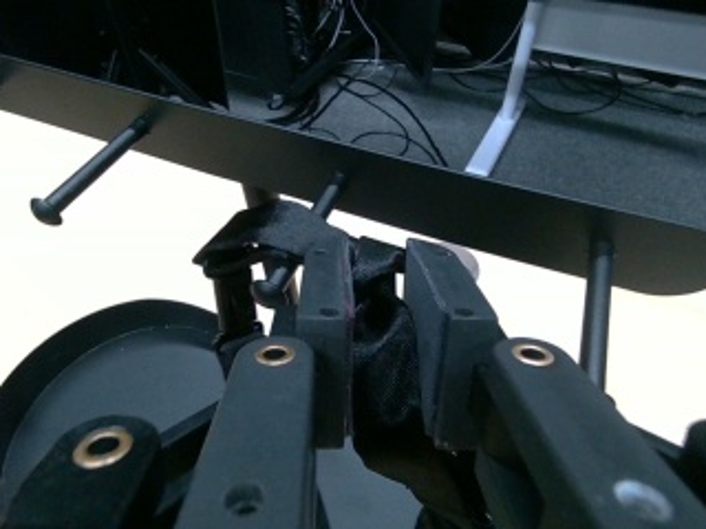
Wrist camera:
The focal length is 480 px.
how far away is the flat pegged rack at (486, 208) from the camera in this shot
Answer in m. Answer in JSON.
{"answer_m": 0.118}

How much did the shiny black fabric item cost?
Can't tell from the photo

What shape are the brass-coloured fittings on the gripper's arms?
Round, like rings

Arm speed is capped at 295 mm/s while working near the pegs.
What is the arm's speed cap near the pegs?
295 mm/s

Please tell me the depth of pixel (69, 353) as seen from the camera. Answer in m. Answer in JSON.
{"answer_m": 0.293}

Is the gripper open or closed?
The gripper is open, with a gap between its jaws.

